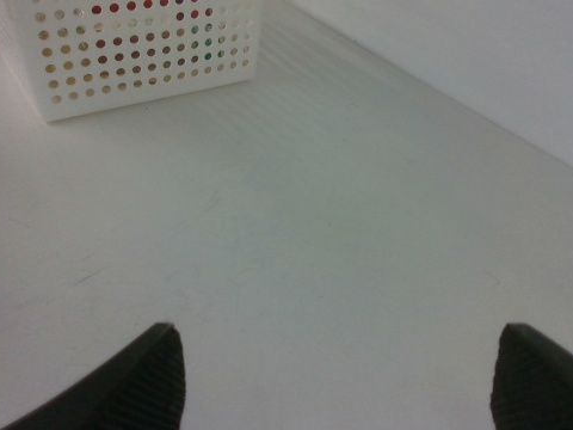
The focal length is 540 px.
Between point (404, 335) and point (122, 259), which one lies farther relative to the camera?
point (122, 259)

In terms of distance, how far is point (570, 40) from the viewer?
530 millimetres

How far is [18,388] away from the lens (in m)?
0.342

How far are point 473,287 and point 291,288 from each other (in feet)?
0.497

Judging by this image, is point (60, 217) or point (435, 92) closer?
point (60, 217)

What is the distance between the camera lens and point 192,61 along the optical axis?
1.902 feet

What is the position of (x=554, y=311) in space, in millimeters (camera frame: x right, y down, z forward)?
(216, 78, 428)

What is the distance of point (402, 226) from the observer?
488mm

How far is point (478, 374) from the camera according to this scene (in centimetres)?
37.8

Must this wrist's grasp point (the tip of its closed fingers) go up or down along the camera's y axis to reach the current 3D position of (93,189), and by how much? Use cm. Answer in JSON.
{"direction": "up", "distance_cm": 5.4}

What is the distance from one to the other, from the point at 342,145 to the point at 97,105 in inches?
9.79

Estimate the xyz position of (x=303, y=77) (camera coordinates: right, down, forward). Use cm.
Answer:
(2.2, -17.3, 67.6)

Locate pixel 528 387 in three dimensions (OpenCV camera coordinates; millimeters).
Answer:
(45, 32, 100)

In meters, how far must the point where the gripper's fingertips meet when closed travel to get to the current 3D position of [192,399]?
0.255

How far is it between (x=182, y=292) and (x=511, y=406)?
32.7 cm

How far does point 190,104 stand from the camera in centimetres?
60.2

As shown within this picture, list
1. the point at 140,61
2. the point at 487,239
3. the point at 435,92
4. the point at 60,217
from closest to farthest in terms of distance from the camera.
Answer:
the point at 60,217
the point at 487,239
the point at 140,61
the point at 435,92

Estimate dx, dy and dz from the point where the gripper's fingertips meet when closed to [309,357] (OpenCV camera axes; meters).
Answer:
(0.004, 0.068, 0.259)

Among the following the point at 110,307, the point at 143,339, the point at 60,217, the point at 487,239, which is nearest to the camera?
the point at 143,339

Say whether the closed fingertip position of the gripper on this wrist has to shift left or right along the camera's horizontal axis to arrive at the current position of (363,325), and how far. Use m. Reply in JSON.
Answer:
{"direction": "right", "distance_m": 0.045}

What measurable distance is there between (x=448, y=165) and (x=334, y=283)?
0.219m

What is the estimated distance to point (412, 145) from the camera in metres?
0.588

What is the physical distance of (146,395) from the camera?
0.096 m

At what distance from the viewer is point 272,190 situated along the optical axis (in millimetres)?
509

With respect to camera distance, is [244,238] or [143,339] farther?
[244,238]

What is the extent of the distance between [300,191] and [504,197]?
0.679ft
